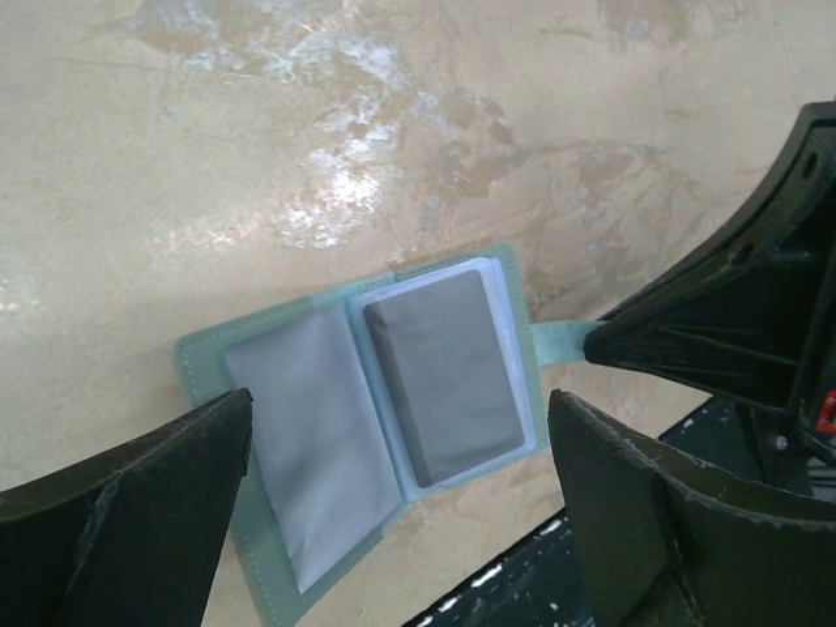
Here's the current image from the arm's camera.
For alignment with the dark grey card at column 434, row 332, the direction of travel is right.
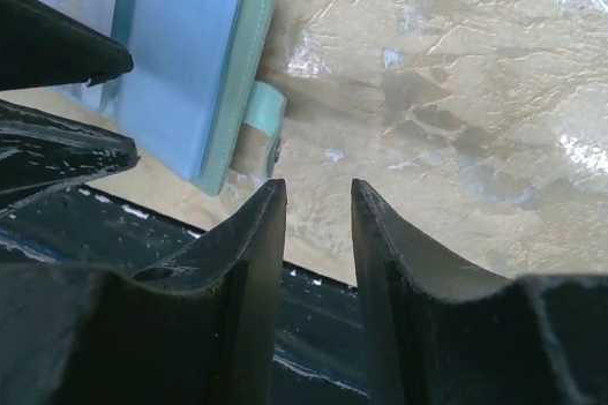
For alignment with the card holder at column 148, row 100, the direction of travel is left.
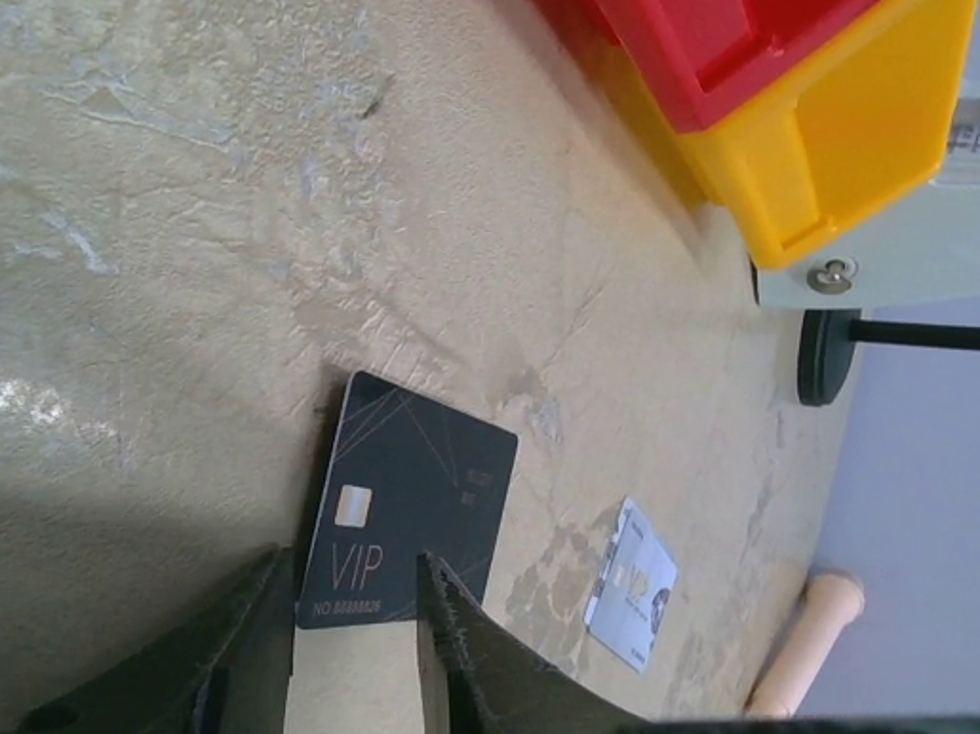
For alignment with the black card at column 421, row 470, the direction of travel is right.
